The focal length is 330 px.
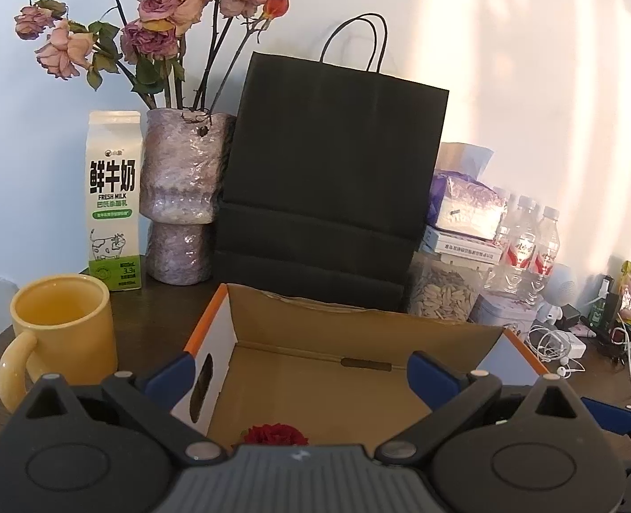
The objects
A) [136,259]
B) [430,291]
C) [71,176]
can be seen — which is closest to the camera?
[136,259]

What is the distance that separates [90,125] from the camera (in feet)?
1.038

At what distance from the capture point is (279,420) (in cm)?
25.8

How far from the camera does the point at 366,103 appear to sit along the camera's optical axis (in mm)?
375

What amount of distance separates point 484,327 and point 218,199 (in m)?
0.372

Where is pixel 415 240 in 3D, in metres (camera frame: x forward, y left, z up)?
(0.418, -0.131, 0.022)

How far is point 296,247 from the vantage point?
430 millimetres

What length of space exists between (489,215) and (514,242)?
158mm

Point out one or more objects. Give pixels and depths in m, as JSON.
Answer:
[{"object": "dark red flower", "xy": [276, 435], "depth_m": 0.205}]

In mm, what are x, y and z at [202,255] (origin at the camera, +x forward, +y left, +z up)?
(453, 159, 3)

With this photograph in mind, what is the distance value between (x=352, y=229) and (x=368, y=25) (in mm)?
335

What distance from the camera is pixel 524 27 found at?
0.413 meters

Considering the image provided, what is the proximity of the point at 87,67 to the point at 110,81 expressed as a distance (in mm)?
204

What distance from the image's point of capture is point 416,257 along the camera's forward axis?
17.44 inches

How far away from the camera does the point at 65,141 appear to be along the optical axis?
0.472m

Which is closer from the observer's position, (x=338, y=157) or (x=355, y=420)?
(x=355, y=420)

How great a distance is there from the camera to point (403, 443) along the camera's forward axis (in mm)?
60
